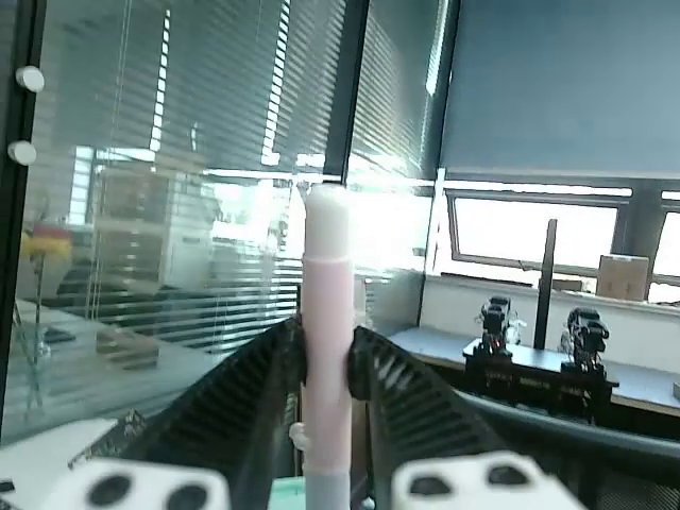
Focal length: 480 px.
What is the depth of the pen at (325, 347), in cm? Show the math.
True size ≈ 1.2 cm
Opposite edges: (305, 347), (350, 347)
Apparent size = 350 − 305 = 45 px
Distance = focal length × true size / apparent size = 480 × 1.2 / 45 = 12.8 cm
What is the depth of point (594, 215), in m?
1.820
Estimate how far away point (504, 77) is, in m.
1.950
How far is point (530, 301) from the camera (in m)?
1.869
